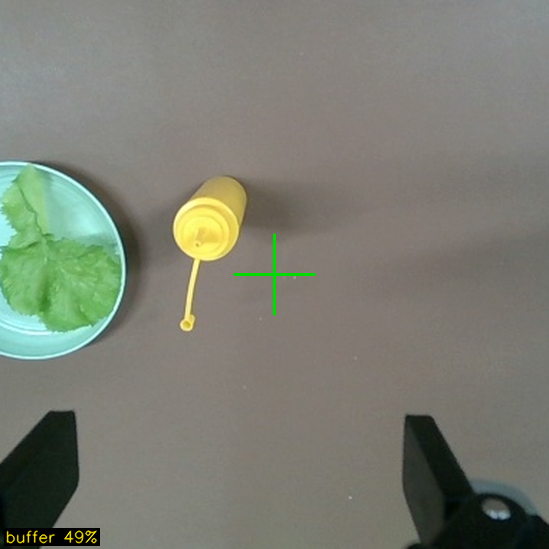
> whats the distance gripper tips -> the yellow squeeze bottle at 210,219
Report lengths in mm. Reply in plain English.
It's 247 millimetres.
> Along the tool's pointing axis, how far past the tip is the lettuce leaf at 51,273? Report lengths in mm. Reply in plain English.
Still 383 millimetres.
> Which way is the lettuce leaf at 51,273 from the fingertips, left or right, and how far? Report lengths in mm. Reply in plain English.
I'd say 213 millimetres left.
